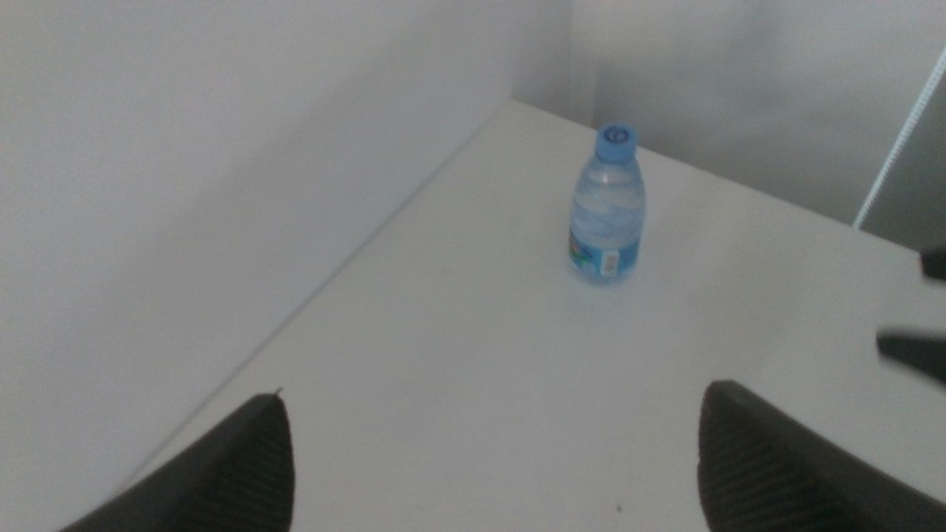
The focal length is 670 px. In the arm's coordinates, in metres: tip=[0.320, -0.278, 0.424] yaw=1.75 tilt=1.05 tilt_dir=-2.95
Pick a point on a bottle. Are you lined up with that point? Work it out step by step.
Bottle: at (609, 189)
Going straight down, the gripper lands: below the picture
Gap right in the picture ≈ 0.097 m
Gap up in the picture ≈ 0.337 m
Picture right, in the arm's axes = (cos(yaw), sin(yaw)) = (cos(1.75), sin(1.75)) = (-0.178, 0.984)
Picture up, in the arm's axes = (-sin(yaw), cos(yaw)) = (-0.984, -0.178)
Move = gap right × picture right + gap up × picture up = 0.097 × (-0.178, 0.984) + 0.337 × (-0.984, -0.178) = (-0.349, 0.035) m
New position = tip + move = (0.320, -0.278) + (-0.349, 0.035) = (-0.029, -0.243) m
Length of the move = √((-0.349)² + 0.035²) = 0.351 m
Lined up (within 0.02 m)? 0.351 ≥ 0.02, so no
